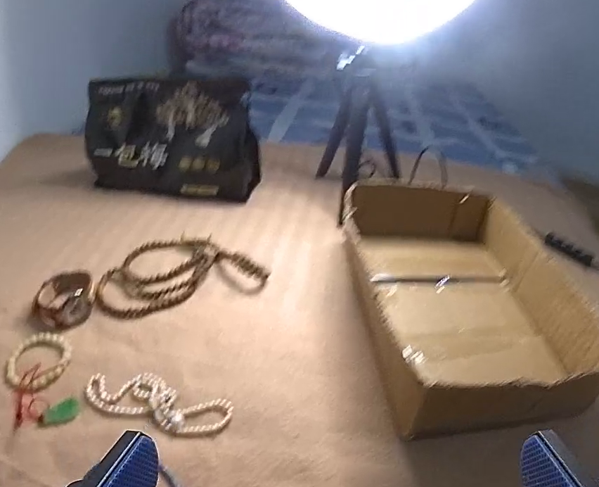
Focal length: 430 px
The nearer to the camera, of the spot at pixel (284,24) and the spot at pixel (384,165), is the spot at pixel (384,165).
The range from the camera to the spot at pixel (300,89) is 106.9 centimeters.
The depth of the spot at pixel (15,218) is 47.6 centimeters.
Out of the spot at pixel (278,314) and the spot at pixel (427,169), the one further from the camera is the spot at pixel (427,169).
